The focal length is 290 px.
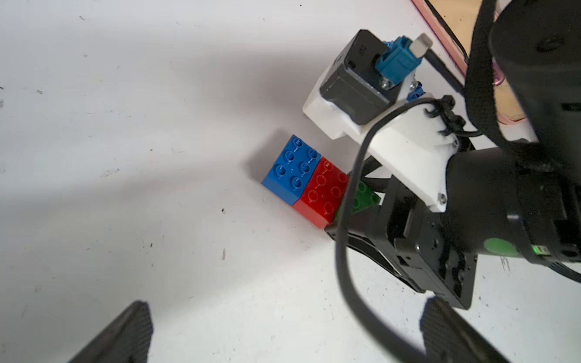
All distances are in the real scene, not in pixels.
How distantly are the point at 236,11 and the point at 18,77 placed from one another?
230 millimetres

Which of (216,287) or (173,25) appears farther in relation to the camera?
(173,25)

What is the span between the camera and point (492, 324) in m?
0.325

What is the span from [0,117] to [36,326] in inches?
5.63

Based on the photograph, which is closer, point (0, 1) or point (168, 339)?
point (168, 339)

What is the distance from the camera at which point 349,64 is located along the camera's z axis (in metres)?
0.164

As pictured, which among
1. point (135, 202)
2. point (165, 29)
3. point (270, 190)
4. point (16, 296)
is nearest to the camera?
point (16, 296)

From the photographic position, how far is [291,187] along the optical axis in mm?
260

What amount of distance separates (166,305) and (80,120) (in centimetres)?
15.4

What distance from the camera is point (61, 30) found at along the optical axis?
250 mm

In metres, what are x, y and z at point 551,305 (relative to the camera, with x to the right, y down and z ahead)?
(0.307, 0.133, 0.371)

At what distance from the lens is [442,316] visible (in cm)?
9.0

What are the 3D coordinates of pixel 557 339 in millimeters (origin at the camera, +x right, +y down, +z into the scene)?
(295, 160, 354)

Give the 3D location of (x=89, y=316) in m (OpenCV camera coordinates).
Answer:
(-0.128, 0.079, 0.195)

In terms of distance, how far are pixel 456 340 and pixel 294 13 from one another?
403 mm

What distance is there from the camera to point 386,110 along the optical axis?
0.574ft

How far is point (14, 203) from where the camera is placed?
0.197 metres

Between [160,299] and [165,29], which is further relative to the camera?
[165,29]

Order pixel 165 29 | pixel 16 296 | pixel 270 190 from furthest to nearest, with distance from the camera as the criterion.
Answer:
pixel 165 29 > pixel 270 190 > pixel 16 296

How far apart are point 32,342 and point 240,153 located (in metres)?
0.183

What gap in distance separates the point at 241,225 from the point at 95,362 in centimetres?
18.2

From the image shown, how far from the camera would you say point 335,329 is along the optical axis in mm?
257

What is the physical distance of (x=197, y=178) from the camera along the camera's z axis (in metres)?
0.254
